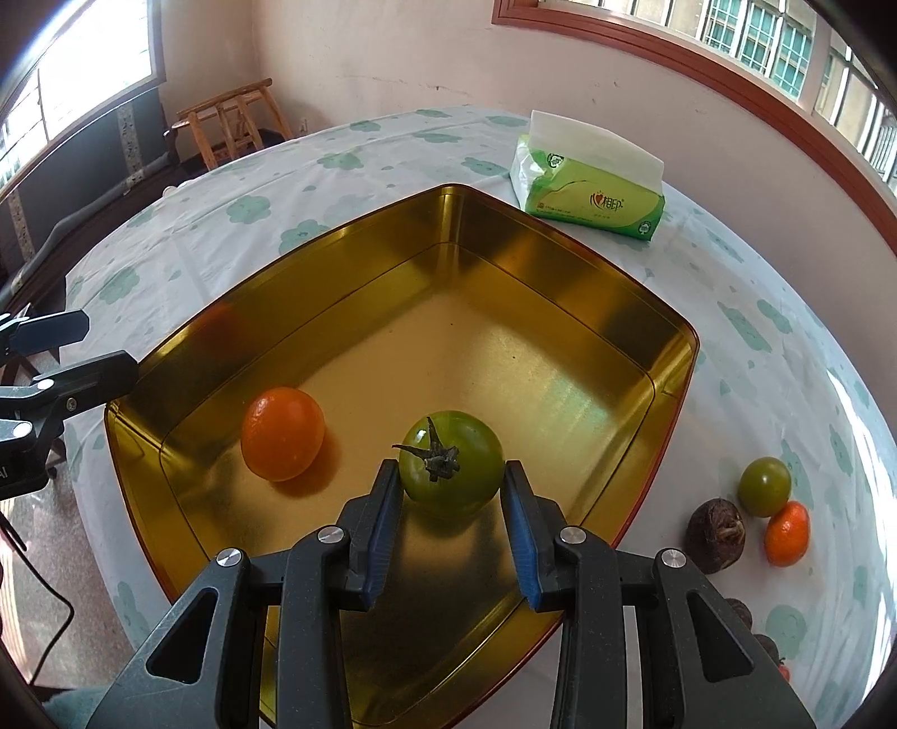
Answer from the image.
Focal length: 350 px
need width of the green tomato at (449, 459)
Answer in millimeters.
35 millimeters
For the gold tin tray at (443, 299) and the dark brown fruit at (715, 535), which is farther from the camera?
the gold tin tray
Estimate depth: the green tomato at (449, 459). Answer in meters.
0.102 meters
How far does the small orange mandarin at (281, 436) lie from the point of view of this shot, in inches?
4.7 inches
